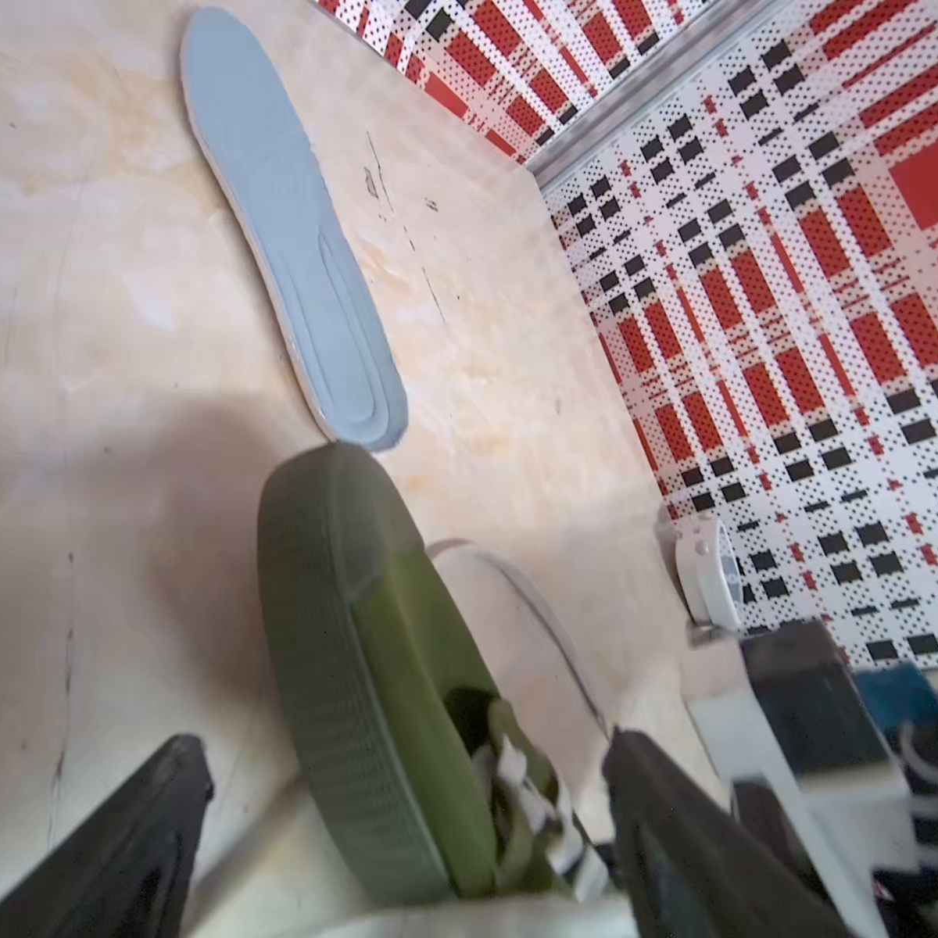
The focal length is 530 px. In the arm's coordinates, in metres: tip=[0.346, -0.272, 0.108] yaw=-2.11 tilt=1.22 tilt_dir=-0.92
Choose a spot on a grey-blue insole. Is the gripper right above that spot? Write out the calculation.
Grey-blue insole: pixel (248, 125)
Going straight down, the gripper lands at: (169, 793)
Gap right in the picture ≈ -0.037 m, after correcting for the viewing angle (in raw pixels, the point is right of the landing spot)
Gap up in the picture ≈ 0.275 m
Picture right, in the arm's axes = (cos(yaw), sin(yaw)) = (cos(-2.11), sin(-2.11)) = (-0.513, -0.858)
Picture up, in the arm's axes = (-sin(yaw), cos(yaw)) = (0.858, -0.513)
Move = gap right × picture right + gap up × picture up = -0.037 × (-0.513, -0.858) + 0.275 × (0.858, -0.513) = (0.255, -0.109) m
New position = tip + move = (0.346, -0.272) + (0.255, -0.109) = (0.601, -0.381) m
Length of the move = √(0.255² + (-0.109)²) = 0.277 m
Lined up (within 0.02 m)? 0.277 ≥ 0.02, so no
